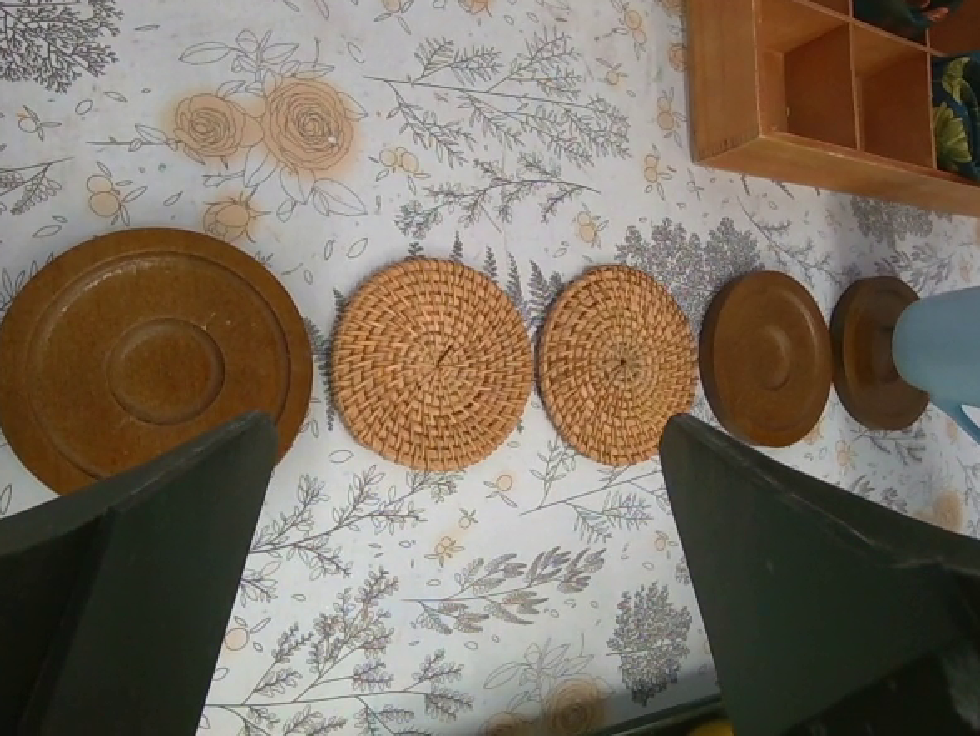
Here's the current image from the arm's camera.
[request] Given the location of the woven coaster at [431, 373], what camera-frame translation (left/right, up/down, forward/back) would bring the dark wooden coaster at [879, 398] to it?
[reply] 30 cm to the left / 2 cm up / 15 cm back
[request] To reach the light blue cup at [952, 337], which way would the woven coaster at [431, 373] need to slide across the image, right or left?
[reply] Right
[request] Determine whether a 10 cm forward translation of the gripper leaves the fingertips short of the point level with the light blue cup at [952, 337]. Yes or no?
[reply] Yes
